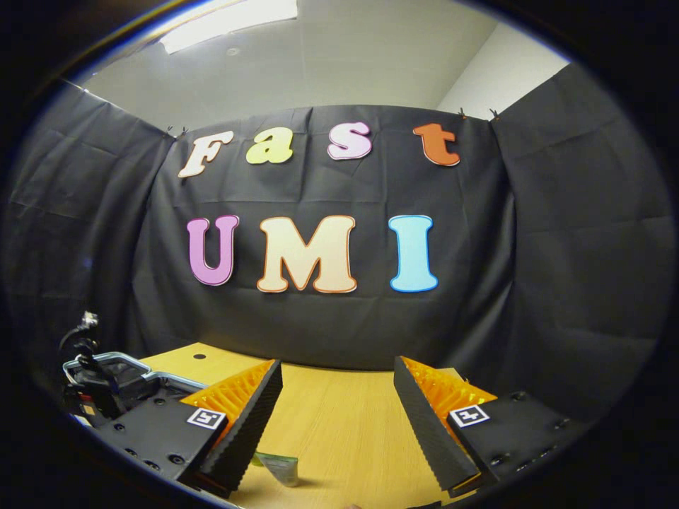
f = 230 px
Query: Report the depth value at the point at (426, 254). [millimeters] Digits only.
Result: 719
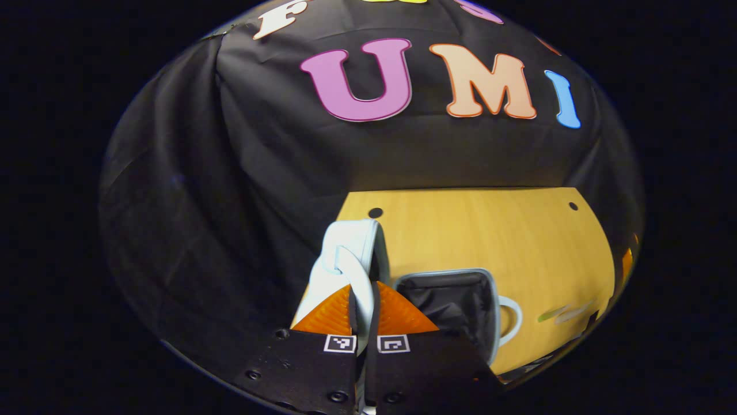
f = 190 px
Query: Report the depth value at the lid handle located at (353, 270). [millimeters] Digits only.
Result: 129
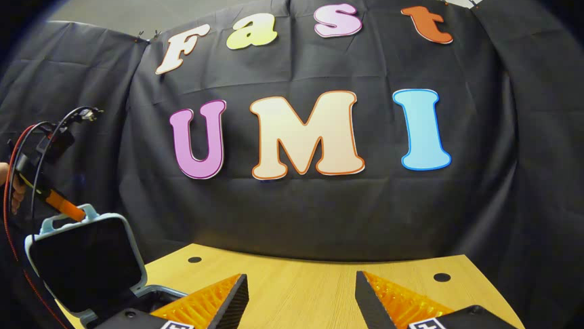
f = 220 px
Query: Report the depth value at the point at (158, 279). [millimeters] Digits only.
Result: 524
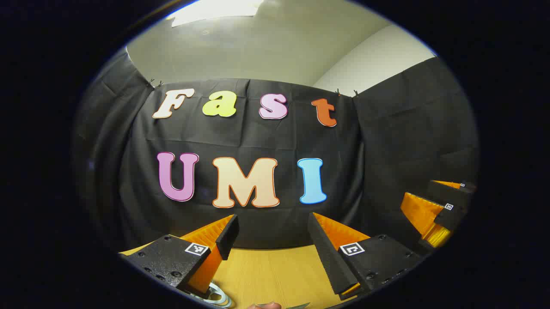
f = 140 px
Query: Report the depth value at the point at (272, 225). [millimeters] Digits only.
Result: 428
